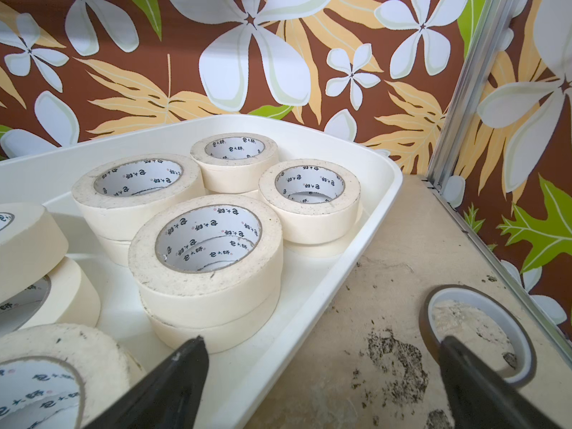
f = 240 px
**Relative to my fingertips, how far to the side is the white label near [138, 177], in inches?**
left: 8.5 inches

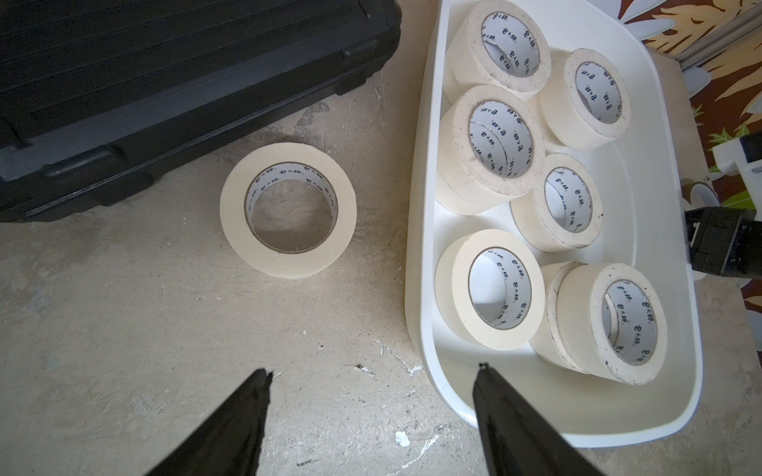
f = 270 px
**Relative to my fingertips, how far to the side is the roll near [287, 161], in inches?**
left: 3.3 inches

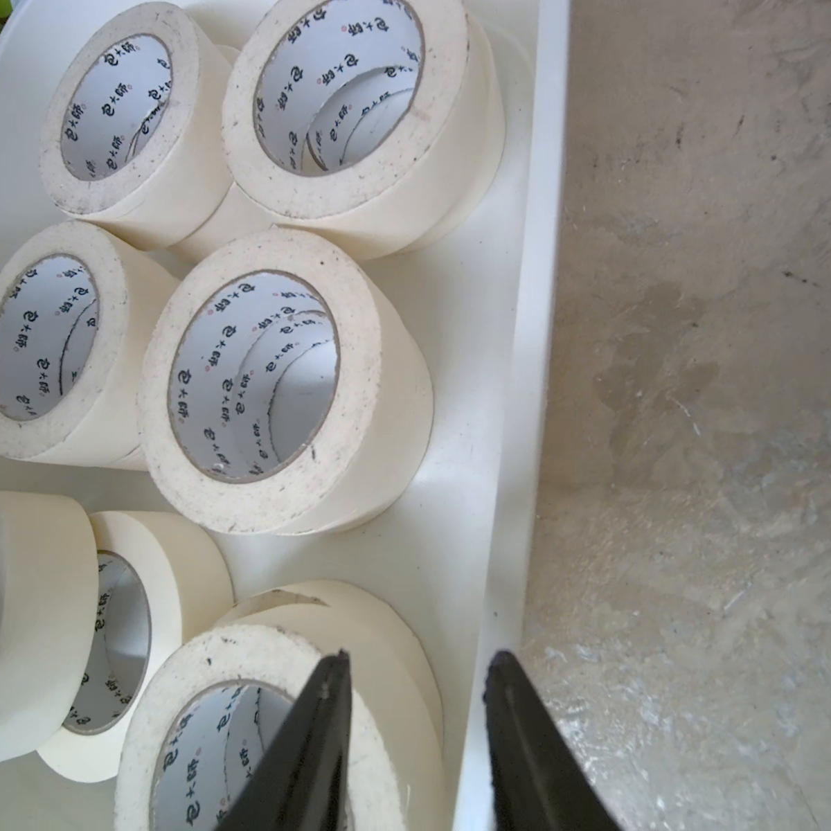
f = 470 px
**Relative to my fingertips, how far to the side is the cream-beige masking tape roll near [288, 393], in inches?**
left: 2.8 inches

